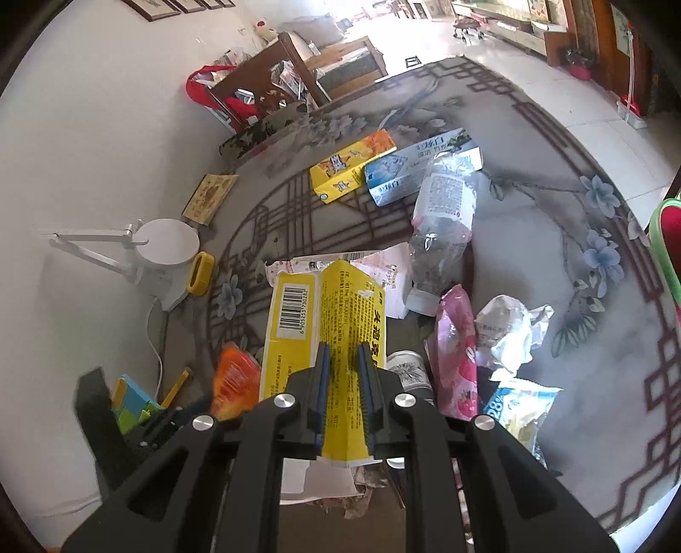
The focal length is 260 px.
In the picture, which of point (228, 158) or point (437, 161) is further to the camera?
point (228, 158)

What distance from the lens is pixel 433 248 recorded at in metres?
0.238

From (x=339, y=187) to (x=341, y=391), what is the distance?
301mm

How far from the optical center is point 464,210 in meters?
0.220

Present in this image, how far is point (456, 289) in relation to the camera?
0.675 feet

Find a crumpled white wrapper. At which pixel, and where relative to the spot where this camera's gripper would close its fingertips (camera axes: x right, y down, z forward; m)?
(507, 327), offset (0.118, -0.007, 0.031)

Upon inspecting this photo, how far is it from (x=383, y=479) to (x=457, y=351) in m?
0.142

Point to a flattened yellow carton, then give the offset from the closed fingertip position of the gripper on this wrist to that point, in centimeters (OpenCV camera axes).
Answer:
[324, 306], offset (-1.1, -2.6, 1.4)

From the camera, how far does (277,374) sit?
0.141 meters

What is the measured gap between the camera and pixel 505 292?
0.719 feet

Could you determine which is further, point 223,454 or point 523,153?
point 523,153

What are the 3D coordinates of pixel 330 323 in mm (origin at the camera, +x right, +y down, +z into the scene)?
(-6, 19, 136)

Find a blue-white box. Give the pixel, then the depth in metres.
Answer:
(417, 170), 0.276 metres

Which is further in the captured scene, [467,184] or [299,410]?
[467,184]

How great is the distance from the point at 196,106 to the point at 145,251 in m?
0.837

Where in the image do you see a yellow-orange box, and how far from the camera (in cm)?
(348, 166), 33.4 cm

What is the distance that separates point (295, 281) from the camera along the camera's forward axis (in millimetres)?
160

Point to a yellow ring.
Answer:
(199, 272)

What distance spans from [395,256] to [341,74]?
210.1cm

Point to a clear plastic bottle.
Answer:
(442, 212)

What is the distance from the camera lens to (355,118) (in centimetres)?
44.3

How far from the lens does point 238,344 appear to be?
1.198ft

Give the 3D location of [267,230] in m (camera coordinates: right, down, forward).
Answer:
(-0.129, -0.097, 0.430)
